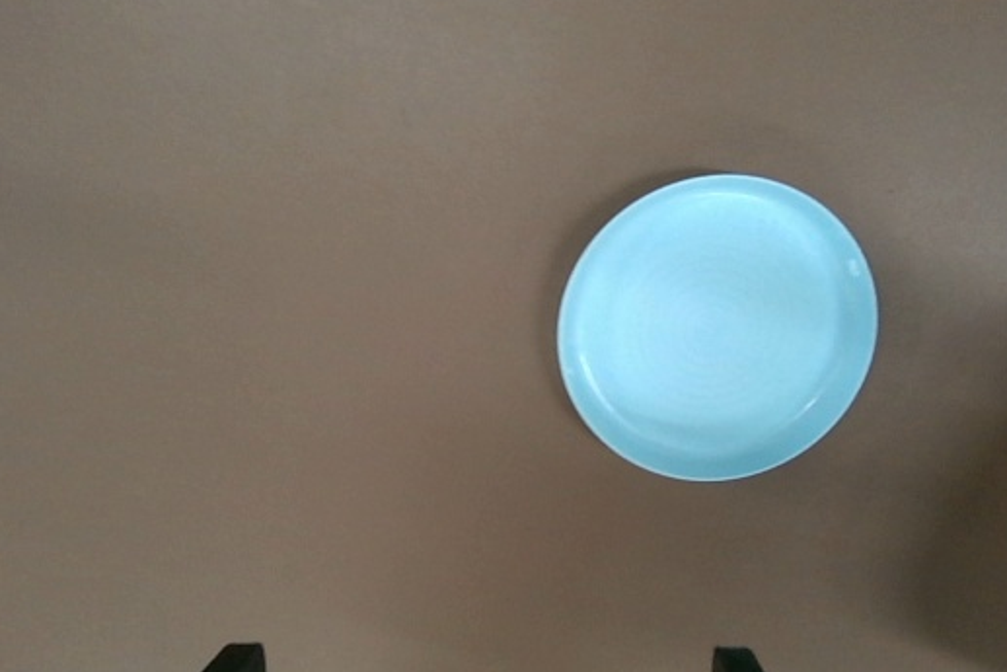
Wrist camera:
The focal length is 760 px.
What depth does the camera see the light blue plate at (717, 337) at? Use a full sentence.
From the lens, the light blue plate at (717, 337) is about 45.9 cm away.

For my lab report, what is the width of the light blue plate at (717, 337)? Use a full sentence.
From the image, the width of the light blue plate at (717, 337) is estimated at 18.5 cm.

